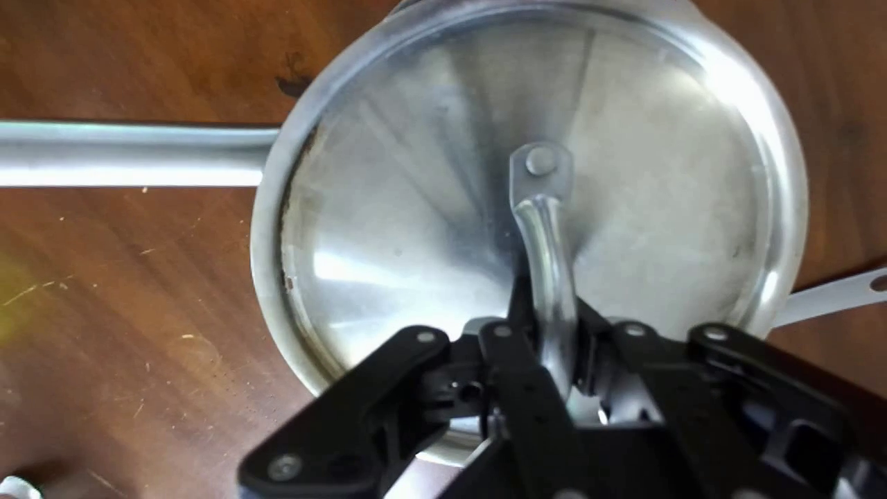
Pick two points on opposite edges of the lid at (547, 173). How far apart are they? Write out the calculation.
Actual size ~ 17.3 cm
Endpoints: (255, 211), (797, 142)
Size in pixels = sqrt((797 - 255)**2 + (211 - 142)**2) = 546 px
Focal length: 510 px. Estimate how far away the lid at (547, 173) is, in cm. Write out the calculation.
Depth = focal length * actual size / size in pixels = 510 * 17.3 / 546 = 16.2 cm
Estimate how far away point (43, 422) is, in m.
0.356
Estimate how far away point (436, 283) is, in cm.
17.6
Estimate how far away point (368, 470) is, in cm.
8.9
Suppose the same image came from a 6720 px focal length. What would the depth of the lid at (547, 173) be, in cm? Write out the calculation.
Depth = focal length * actual size / size in pixels = 6720 * 17.3 / 546 = 212.9 cm
